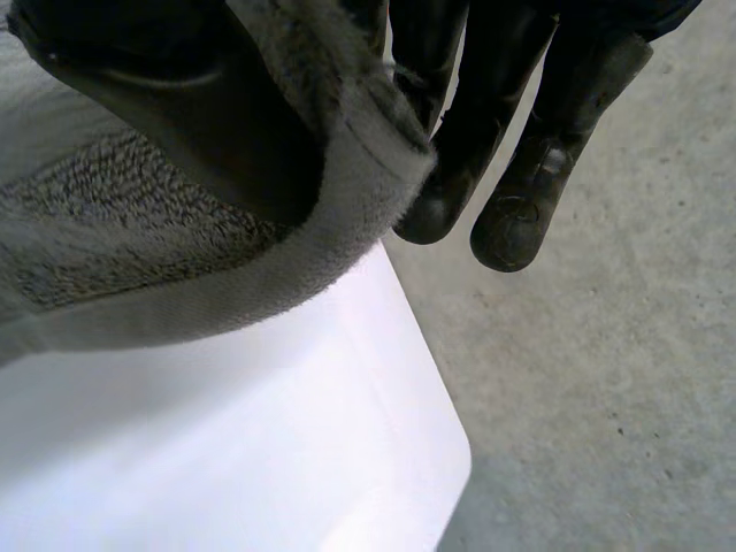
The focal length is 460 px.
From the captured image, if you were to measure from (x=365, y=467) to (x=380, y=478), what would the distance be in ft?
0.098

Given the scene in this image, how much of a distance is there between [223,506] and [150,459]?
0.070m

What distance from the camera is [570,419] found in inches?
24.22

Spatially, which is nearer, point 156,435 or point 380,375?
point 156,435

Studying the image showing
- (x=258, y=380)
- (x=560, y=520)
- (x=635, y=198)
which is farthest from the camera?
(x=560, y=520)

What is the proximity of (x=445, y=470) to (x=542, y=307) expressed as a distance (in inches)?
10.10

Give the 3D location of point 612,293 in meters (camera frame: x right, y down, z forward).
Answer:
(0.308, 0.027, 0.558)

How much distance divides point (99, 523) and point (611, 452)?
23.45 inches

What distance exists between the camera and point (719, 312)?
50.9 centimetres

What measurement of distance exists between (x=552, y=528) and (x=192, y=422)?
0.583 m

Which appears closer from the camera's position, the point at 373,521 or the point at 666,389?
the point at 373,521

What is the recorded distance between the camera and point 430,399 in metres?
0.643

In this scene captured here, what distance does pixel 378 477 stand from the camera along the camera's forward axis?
493 millimetres

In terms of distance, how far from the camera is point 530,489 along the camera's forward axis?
0.665m

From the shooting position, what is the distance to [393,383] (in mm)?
582

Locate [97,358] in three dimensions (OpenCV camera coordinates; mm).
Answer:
(-178, 57, 300)

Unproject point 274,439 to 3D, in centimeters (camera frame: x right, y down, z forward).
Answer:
(-7.8, 14.6, 39.4)

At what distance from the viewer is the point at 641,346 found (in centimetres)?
55.5

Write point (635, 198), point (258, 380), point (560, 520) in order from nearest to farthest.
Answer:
point (258, 380), point (635, 198), point (560, 520)

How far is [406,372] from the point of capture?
0.616 m

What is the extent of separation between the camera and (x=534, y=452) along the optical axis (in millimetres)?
651

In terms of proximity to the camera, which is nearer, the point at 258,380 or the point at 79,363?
the point at 79,363

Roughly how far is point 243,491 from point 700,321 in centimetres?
52.5
